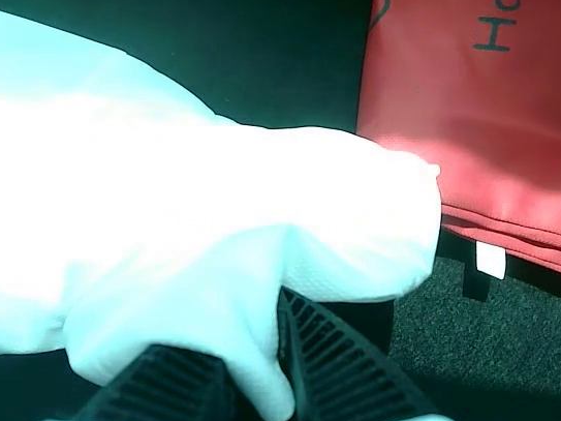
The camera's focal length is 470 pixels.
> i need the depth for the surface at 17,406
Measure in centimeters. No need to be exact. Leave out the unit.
20
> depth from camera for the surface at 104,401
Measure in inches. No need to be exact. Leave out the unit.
3
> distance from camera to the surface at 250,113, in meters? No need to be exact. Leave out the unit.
0.23
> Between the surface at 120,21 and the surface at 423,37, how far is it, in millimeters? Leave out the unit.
146
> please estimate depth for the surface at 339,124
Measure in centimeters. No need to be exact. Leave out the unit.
24
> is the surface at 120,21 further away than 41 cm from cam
No
